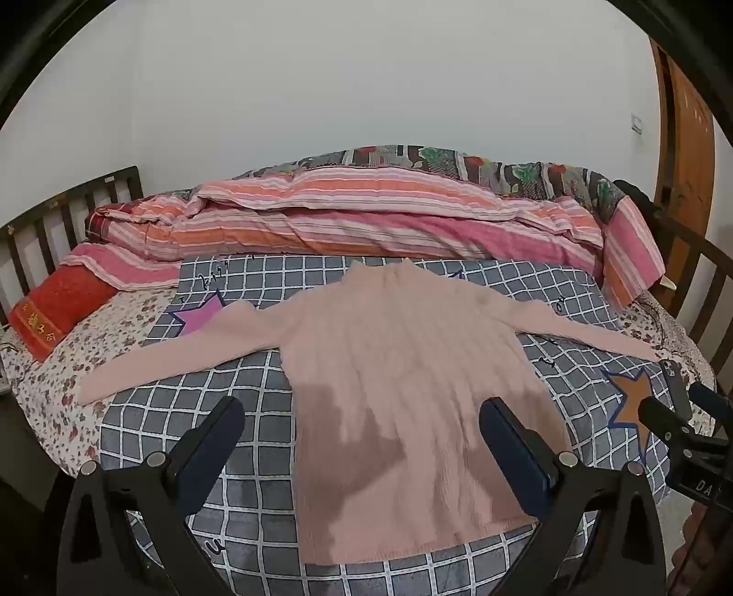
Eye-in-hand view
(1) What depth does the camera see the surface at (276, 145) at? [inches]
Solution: 29 in
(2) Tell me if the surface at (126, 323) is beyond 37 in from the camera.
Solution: no
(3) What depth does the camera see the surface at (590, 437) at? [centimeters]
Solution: 25 cm
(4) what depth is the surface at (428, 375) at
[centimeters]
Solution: 34 cm
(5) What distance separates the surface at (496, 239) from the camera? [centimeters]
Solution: 58 cm
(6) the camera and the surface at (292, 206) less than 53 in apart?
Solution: yes
